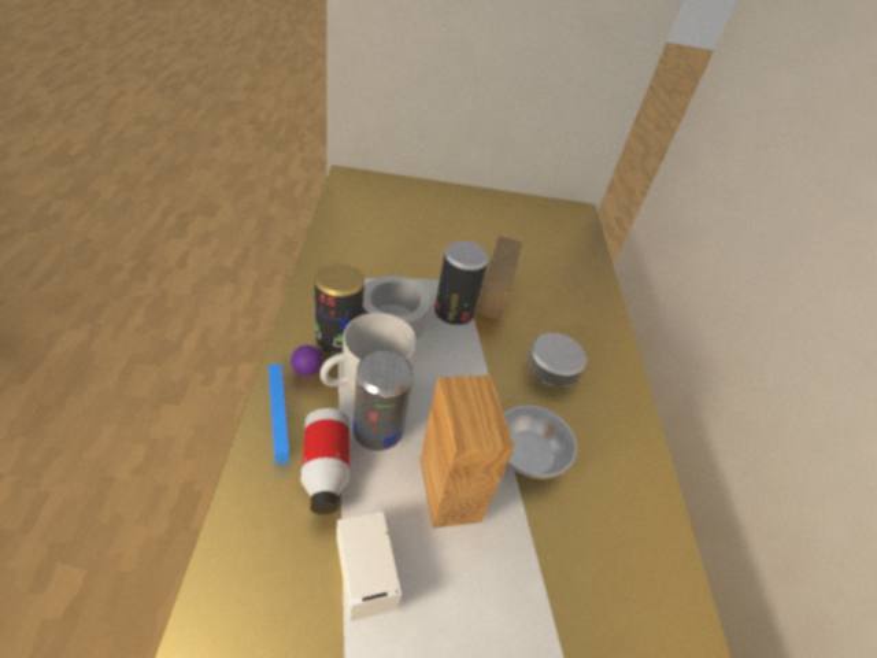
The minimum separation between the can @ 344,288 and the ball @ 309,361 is 18 mm.
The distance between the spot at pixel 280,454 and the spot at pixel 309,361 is 135 mm.
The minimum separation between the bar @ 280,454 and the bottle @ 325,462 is 17 mm.
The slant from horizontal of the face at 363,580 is 0°.
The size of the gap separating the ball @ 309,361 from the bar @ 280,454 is 13 mm.
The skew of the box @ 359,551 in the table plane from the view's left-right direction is 74°.
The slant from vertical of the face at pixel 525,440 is 90°.
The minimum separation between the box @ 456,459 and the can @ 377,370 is 34 mm.
